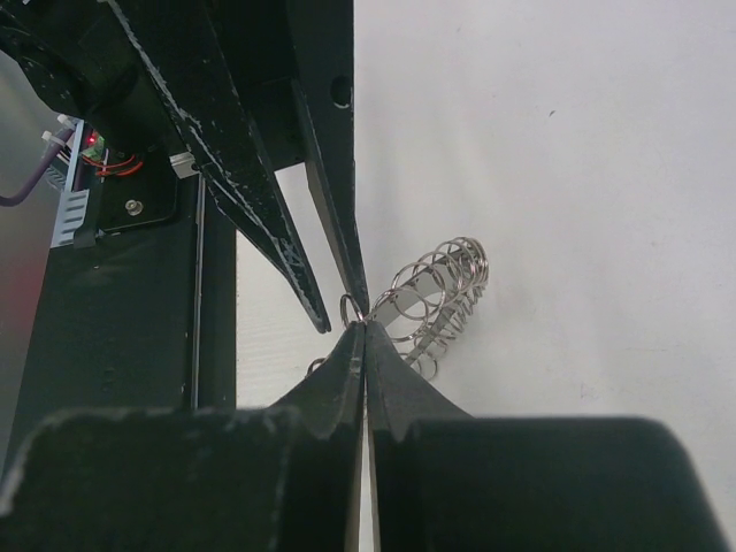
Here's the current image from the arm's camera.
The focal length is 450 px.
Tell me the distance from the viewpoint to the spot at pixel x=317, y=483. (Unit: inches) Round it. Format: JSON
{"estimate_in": 2}

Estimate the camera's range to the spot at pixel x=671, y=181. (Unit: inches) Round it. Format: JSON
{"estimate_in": 13}

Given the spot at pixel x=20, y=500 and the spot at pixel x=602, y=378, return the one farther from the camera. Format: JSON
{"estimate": "spot at pixel x=602, y=378"}

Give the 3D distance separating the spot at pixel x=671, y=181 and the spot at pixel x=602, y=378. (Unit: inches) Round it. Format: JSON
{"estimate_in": 6}

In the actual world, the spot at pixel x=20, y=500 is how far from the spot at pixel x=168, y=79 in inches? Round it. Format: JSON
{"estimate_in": 5}

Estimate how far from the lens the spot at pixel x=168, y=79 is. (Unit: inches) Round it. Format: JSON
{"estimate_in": 5}

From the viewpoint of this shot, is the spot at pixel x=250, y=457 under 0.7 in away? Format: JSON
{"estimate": false}

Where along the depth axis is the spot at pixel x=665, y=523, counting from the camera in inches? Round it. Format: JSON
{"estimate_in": 1}

